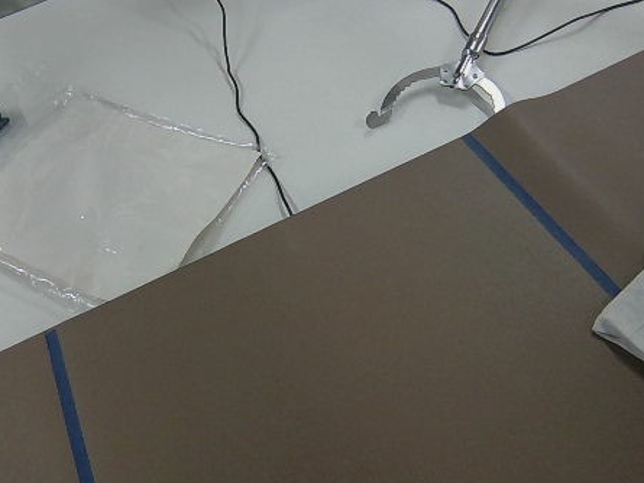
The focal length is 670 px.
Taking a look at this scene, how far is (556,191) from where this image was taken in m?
0.565

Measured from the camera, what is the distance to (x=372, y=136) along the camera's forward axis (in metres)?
0.778

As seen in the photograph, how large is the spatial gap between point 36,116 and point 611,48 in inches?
28.62

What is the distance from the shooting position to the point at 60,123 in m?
0.858

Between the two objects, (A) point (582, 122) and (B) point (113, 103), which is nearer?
(A) point (582, 122)

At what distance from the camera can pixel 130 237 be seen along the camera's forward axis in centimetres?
73.0

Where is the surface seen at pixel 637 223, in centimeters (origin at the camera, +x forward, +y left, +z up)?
(53.7, -24.9, 1.4)

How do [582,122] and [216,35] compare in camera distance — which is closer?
[582,122]

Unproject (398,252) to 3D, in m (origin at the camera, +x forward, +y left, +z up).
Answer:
(0.552, -0.063, -0.009)

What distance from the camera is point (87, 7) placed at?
3.326ft

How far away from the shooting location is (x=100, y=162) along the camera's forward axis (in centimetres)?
80.5

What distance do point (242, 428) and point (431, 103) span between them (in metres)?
0.472

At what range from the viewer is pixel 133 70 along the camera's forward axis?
2.977 ft

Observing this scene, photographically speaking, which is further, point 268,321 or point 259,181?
point 259,181

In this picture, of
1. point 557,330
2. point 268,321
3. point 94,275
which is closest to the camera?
point 557,330

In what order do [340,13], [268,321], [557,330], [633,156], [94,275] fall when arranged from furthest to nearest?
[340,13], [94,275], [633,156], [268,321], [557,330]

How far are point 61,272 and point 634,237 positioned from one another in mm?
555

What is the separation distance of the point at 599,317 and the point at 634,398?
6.0cm

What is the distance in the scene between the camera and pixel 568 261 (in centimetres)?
52.6

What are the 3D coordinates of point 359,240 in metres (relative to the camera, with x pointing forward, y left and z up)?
(0.564, -0.031, 0.001)

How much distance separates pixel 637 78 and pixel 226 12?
57.2 cm

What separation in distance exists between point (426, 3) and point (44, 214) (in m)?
0.564

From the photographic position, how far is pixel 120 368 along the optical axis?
0.525m
